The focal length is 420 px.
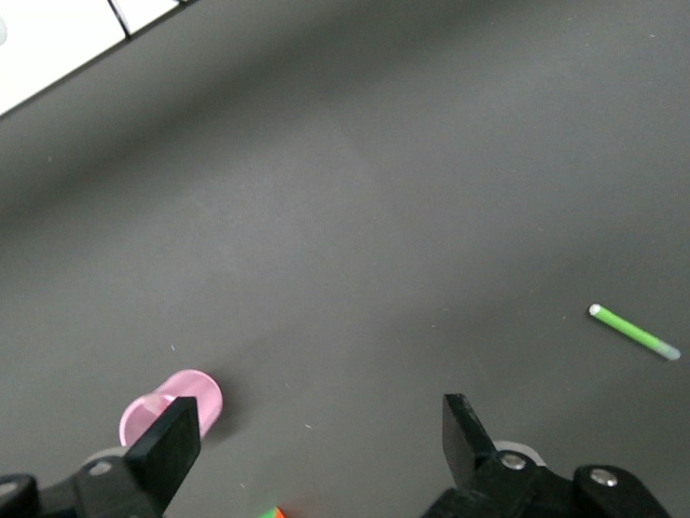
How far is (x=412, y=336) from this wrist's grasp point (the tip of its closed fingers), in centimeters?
39.9

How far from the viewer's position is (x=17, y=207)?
0.54 m

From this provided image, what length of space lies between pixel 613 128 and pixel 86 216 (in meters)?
0.70

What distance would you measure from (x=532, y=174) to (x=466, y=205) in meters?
0.10

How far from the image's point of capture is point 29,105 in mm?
535

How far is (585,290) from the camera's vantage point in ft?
1.80

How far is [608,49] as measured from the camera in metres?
0.54

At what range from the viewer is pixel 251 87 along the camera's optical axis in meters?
0.54

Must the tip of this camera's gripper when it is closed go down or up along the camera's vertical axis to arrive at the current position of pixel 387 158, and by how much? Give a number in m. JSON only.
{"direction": "up", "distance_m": 0.199}

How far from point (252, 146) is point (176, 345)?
28.0 cm

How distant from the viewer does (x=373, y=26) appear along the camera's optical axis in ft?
1.75

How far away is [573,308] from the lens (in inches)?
21.67

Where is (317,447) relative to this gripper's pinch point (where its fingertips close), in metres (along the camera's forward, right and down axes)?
(0.392, -0.031, 0.183)

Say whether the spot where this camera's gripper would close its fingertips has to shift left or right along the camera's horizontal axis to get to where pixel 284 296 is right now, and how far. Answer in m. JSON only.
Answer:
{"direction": "left", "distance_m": 0.074}

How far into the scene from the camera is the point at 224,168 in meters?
0.54

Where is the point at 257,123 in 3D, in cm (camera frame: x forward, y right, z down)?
(53.8, -11.8, -18.1)

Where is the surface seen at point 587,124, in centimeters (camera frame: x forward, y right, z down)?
(54.1, 31.2, -18.1)

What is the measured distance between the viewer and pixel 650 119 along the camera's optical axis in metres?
0.54

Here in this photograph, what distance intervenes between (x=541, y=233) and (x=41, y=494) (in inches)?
22.08

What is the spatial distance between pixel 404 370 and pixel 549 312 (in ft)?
0.68

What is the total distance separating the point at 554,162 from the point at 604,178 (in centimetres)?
7.0

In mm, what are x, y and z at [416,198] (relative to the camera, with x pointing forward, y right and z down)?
(543, 89, -85)
